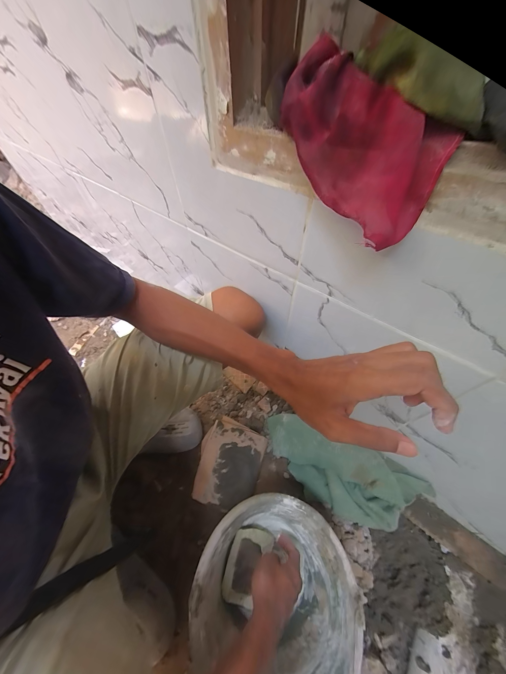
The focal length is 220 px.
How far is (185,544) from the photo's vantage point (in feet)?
1.569

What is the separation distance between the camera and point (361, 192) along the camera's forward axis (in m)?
0.195

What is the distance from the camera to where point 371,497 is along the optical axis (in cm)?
47.1

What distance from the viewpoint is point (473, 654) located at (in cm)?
38.4

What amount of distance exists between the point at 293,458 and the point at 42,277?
57.4cm

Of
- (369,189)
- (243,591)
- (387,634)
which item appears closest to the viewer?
(369,189)

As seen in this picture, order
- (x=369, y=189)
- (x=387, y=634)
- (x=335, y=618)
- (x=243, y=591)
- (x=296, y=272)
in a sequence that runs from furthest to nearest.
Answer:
(x=387, y=634), (x=243, y=591), (x=335, y=618), (x=296, y=272), (x=369, y=189)

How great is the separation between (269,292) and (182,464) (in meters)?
0.506

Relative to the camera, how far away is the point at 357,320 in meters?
0.305

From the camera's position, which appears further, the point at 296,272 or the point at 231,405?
the point at 231,405

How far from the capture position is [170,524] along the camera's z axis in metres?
0.501

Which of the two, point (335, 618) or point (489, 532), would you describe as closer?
point (335, 618)

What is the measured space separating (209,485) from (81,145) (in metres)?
0.851

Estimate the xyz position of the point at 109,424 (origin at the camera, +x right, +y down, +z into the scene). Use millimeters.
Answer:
(-233, 141, 356)

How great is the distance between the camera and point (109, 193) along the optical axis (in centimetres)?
57.8

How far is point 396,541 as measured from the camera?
18.62 inches

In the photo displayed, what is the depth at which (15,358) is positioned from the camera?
21.4cm

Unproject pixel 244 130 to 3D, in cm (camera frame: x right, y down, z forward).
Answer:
(-0.9, -23.7, 25.1)

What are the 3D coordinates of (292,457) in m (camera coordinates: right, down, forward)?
(0.098, 0.298, 0.545)

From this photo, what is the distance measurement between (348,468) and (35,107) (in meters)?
1.164

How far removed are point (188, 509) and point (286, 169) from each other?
2.255 feet

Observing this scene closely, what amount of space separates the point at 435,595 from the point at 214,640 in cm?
42.3

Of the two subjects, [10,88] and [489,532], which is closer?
[489,532]
